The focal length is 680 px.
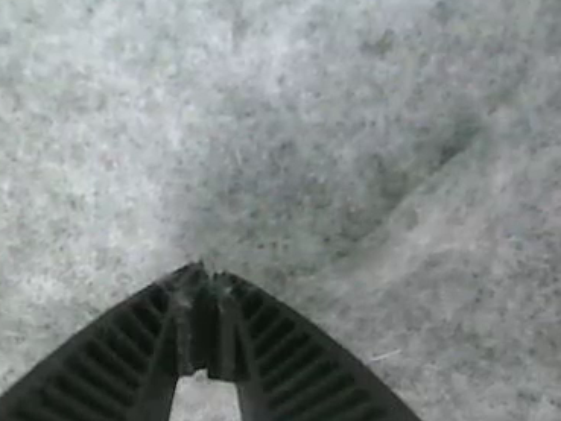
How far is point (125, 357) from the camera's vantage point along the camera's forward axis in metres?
0.101

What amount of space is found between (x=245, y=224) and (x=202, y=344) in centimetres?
2.1

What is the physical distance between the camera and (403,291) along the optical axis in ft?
0.405

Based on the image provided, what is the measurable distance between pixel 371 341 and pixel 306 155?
0.037 metres

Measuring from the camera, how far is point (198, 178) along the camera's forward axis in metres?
0.116

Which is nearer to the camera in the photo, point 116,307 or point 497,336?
point 116,307

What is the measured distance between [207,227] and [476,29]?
55mm

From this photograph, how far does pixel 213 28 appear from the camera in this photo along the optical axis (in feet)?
0.355

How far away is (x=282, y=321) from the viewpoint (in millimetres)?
107

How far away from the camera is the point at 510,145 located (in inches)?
4.57

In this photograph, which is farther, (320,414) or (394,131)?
(394,131)

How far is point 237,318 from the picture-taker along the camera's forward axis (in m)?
0.107

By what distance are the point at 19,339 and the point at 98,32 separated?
56mm

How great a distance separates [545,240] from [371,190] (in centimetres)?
3.2

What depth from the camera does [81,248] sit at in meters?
0.118

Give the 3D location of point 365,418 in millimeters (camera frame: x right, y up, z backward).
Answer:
(11, -27, -90)

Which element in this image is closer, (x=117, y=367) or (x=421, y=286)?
(x=117, y=367)

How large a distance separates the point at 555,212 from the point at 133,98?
0.245ft

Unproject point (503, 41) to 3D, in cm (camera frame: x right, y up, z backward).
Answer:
(3.6, 2.7, -11.2)

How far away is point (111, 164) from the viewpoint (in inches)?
4.50

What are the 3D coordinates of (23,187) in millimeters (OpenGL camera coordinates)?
(-43, 4, -114)
